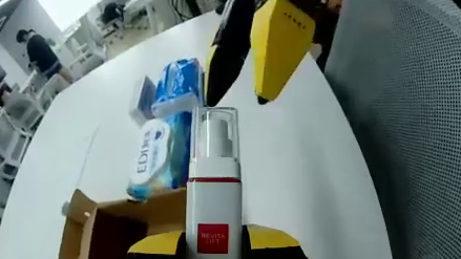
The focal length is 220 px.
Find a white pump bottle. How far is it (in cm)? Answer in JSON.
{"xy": [212, 224], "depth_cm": 9.9}
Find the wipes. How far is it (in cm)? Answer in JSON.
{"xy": [151, 162], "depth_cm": 31.1}
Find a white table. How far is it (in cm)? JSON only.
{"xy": [314, 162], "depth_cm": 27.7}
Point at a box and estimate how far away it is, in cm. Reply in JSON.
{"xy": [88, 245], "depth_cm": 23.1}
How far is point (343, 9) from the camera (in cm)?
26.3
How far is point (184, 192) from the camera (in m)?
0.228
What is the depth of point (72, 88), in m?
0.944
